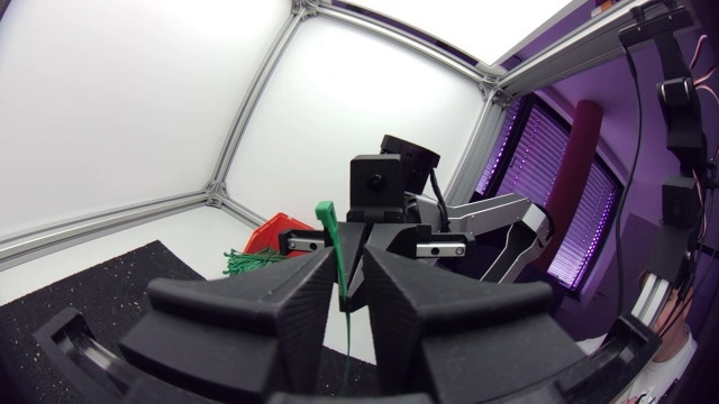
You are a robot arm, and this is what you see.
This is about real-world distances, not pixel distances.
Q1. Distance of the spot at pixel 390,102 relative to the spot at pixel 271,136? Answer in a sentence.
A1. The spot at pixel 390,102 lies at a distance from the spot at pixel 271,136 of about 39.7 cm.

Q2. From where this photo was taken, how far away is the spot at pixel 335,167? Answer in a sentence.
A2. The z-distance from the camera to the spot at pixel 335,167 is 78.8 cm.

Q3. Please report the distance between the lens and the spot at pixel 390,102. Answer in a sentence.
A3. The image puts the spot at pixel 390,102 at a depth of 75.2 cm.

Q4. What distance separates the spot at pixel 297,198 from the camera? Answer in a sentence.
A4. In this image, the depth of the spot at pixel 297,198 is roughly 80.9 cm.

